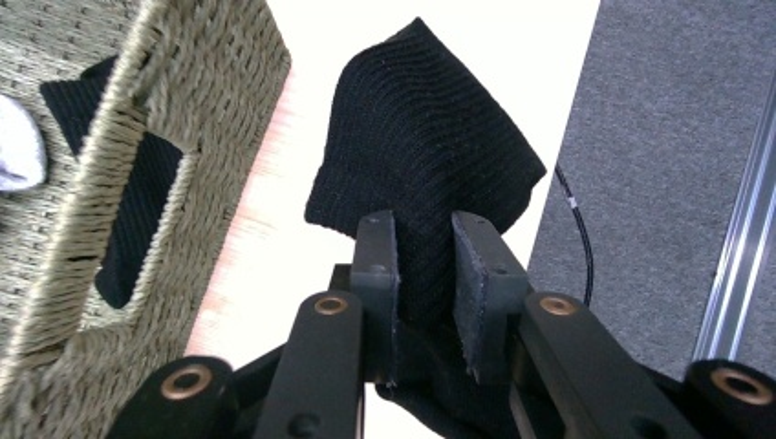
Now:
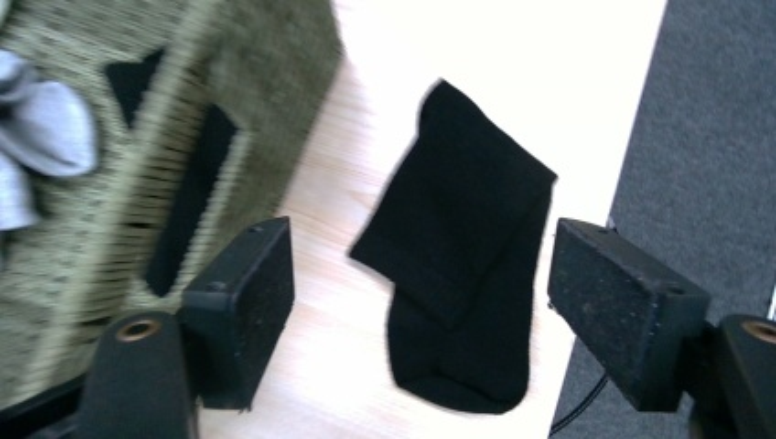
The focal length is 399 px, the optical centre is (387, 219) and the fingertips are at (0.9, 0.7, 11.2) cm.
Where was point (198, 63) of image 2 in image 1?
[129, 104]
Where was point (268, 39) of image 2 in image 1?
[208, 66]
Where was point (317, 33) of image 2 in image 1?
[262, 49]
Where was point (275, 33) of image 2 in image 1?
[216, 60]
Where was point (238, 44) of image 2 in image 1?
[174, 77]
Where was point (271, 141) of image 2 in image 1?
[217, 158]
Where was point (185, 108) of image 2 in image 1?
[118, 147]
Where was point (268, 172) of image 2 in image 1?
[218, 186]
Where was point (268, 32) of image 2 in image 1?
[207, 60]
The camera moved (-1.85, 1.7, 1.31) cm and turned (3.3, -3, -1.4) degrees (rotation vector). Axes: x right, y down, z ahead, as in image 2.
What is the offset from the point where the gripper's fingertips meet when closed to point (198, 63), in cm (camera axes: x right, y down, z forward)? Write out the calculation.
In image 1: (129, 104)
Lens distortion: small
Corrected for the turn = (129, 104) rotated by (-3.3, 3, 1.4) degrees = (164, 126)
Shift in y = 126 - 63 = 63 px
Pixels from centre = 126 - 219 = -93 px
Depth = (focal length * move down - pixels from centre * move ahead) / shift = (399 * 1.7 - (-93) * 1.31) / 63 = (678.3 - (-121.83)) / 63 = 800.13 / 63 = 12.7 cm
Right of the camera = (x - centre x) * depth / focal length = (198 - 387) * 12.7 / 399 = -6.0 cm
Down from the camera = (y - centre y) * depth / focal length = (63 - 219) * 12.7 / 399 = -5.0 cm
From the fingertips = (right, down, depth) - fingertips = (-6.0, -5.0, 12.7) - (0.9, 0.7, 11.2) = (-6.9, -5.7, 1.5) cm
Between the fingers? no
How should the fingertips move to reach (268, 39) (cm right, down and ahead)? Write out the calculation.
In image 1: (208, 66)
Lens distortion: small
Corrected for the turn = (208, 66) rotated by (-3.3, 3, 1.4) degrees = (239, 91)
Shift in y = 91 - 39 = 52 px
Pixels from centre = 91 - 219 = -128 px
Depth = (focal length * move down - pixels from centre * move ahead) / shift = (399 * 1.7 - (-128) * 1.31) / 52 = (678.3 - (-167.68)) / 52 = 845.98 / 52 = 16.3 cm
Right of the camera = (x - centre x) * depth / focal length = (268 - 387) * 16.3 / 399 = -4.9 cm
Down from the camera = (y - centre y) * depth / focal length = (39 - 219) * 16.3 / 399 = -7.4 cm
From the fingertips = (right, down, depth) - fingertips = (-4.9, -7.4, 16.3) - (0.9, 0.7, 11.2) = (-5.8, -8.1, 5.1) cm
Between the fingers? no
